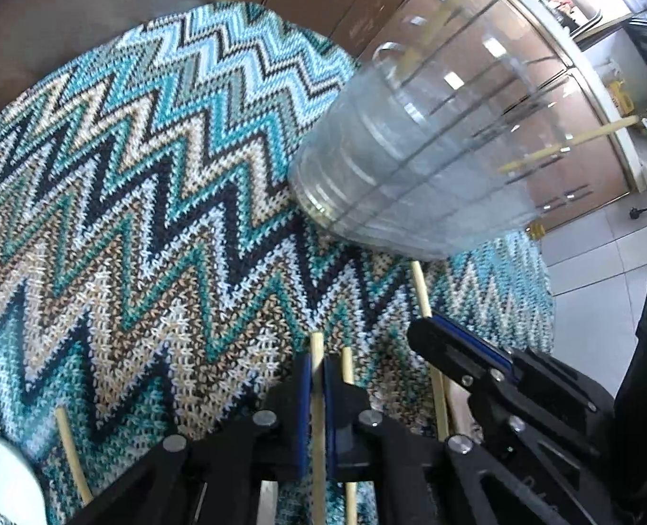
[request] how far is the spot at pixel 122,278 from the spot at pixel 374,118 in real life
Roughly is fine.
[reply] 5 inches
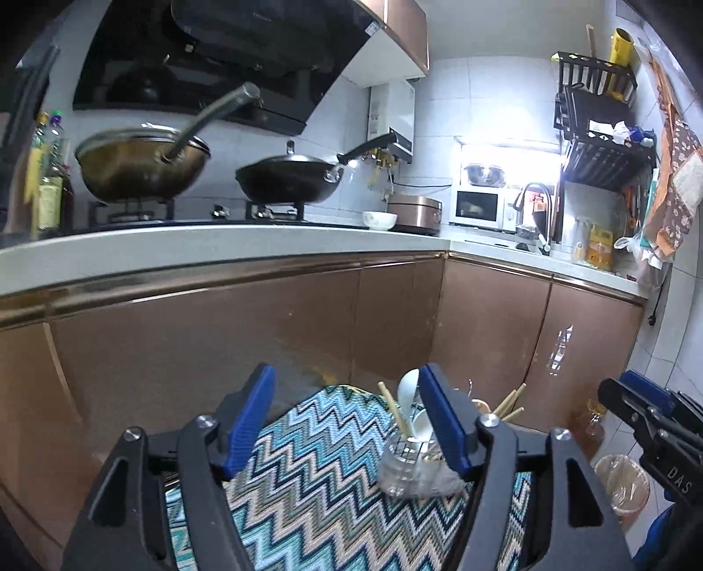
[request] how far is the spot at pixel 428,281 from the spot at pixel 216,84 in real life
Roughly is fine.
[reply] 39 inches
